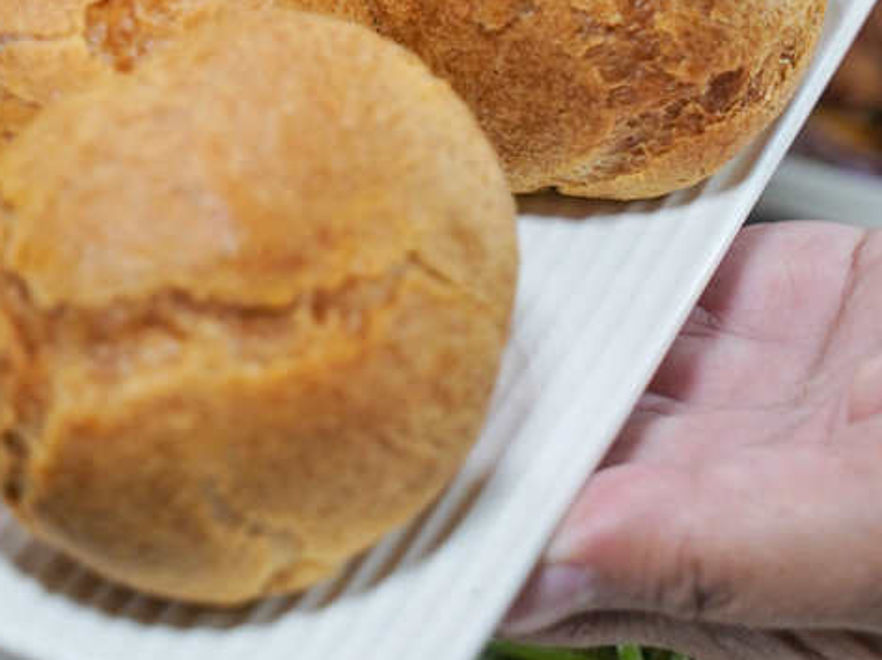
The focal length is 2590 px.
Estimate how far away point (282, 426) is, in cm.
30.6
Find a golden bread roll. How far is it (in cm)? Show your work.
Pixel: (232, 308)
Edge pixels: (19, 515), (450, 90)
Apparent span = √((450 - 19)² + (515 - 90)²) = 605 px
Actual span ≈ 7.2 cm
Depth = focal length × actual span / apparent span = 2590 × 7.2 / 605 = 30.8 cm
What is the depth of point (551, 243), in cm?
36.1
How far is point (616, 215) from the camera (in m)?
0.365
